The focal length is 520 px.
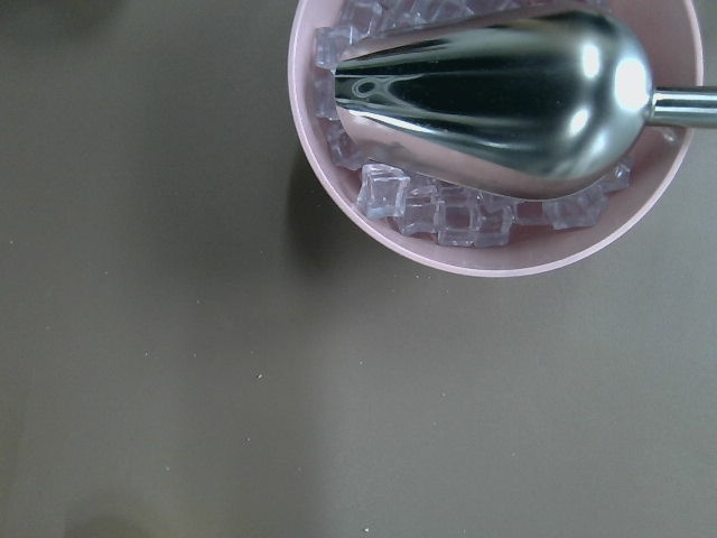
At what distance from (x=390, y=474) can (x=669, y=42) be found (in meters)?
0.30

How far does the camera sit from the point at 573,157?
24.3 centimetres

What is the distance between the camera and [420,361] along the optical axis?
1.141 ft

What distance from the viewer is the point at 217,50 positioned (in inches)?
13.65

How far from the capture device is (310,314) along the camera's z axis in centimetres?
34.8

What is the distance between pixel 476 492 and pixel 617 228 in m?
0.20

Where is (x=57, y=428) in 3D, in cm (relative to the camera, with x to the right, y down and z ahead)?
(-20.4, 10.9, 34.9)

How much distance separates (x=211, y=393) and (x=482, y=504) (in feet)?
0.65

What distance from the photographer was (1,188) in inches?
13.71

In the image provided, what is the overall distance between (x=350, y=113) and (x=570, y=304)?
0.20 meters

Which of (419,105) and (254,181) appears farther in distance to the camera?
(254,181)

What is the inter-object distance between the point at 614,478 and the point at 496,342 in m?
0.12

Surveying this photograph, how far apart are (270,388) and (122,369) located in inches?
3.96

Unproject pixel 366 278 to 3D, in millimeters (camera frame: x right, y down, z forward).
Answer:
(5, 8, 348)

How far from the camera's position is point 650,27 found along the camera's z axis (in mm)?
268

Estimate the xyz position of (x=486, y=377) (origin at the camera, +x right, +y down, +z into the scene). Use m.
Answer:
(0.085, 0.074, 0.348)

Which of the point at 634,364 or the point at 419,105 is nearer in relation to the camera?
the point at 419,105

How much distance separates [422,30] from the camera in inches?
10.48

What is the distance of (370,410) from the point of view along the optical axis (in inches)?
13.71

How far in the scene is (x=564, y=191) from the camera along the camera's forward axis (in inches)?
10.19

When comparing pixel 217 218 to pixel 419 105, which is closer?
pixel 419 105
